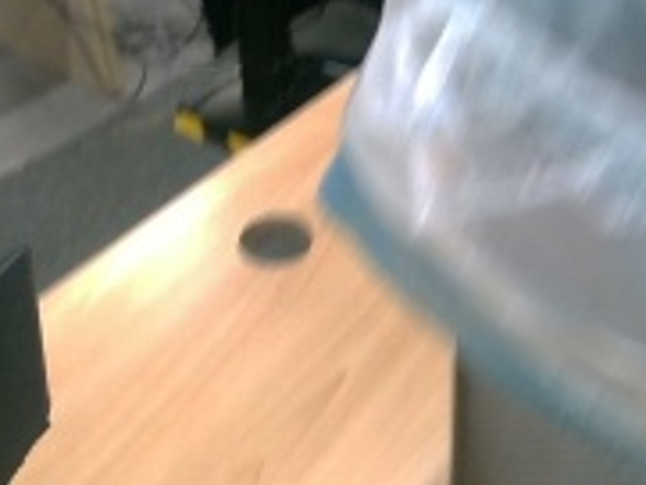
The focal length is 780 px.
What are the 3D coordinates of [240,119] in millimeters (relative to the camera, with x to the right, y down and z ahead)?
(-174, -261, 1638)

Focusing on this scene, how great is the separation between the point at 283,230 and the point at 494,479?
27.4cm

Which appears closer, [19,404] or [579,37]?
[19,404]

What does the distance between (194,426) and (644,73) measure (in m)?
0.28

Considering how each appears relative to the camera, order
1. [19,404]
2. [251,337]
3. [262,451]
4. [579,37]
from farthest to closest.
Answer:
[251,337] → [262,451] → [579,37] → [19,404]

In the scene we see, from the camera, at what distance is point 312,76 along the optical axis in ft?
5.11

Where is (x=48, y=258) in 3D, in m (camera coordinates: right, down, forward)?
(-0.486, 0.028, 1.366)

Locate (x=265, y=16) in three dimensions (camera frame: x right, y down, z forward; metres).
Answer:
(-0.110, -0.439, 1.490)

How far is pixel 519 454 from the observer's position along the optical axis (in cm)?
26.2

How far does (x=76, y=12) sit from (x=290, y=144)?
3.928 feet

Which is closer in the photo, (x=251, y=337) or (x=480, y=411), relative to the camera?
(x=480, y=411)

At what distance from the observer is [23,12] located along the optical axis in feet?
5.73

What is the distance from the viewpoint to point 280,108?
5.295 ft

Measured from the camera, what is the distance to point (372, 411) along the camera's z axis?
1.371 ft

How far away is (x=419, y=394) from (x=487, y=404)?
0.509ft

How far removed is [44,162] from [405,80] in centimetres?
152.6

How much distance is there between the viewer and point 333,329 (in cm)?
46.0

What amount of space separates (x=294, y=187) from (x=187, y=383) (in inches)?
7.16

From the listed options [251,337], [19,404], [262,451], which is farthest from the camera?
[251,337]

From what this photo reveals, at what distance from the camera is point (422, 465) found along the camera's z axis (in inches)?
15.50

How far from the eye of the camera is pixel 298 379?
1.426 ft

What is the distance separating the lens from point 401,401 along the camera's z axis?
423 mm
